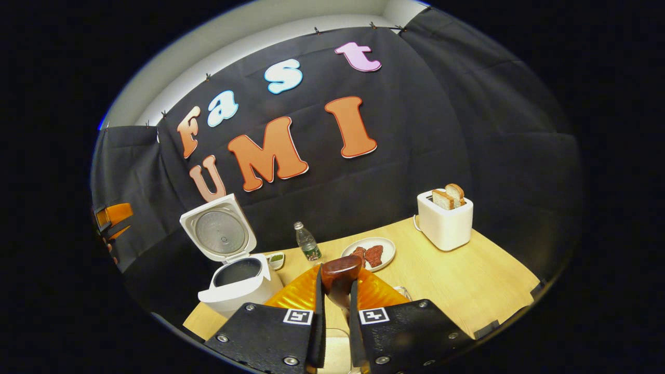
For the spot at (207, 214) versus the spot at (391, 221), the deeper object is the spot at (391, 221).
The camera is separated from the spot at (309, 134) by 659 mm.
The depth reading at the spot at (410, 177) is 694 mm.
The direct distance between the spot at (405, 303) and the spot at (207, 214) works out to 550 mm.
